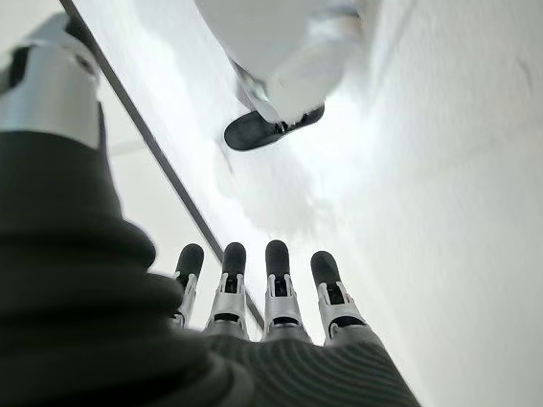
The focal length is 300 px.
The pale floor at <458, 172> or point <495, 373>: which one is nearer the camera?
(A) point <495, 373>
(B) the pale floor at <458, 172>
(B)
